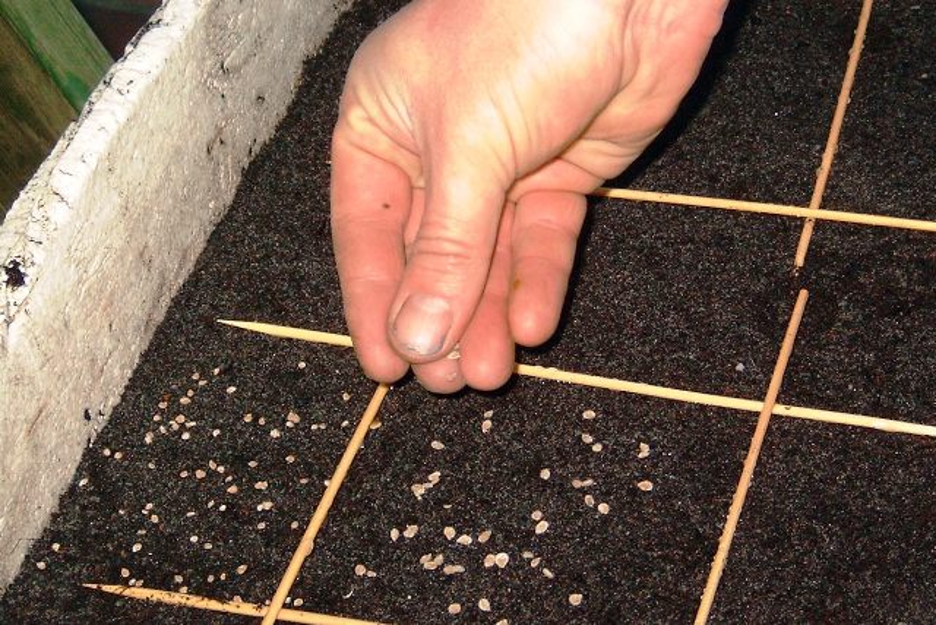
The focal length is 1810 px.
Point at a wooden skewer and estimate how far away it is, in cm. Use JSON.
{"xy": [291, 332], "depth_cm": 57.2}
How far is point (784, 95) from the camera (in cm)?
62.4
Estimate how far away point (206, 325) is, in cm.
57.8
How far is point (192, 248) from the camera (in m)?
0.592
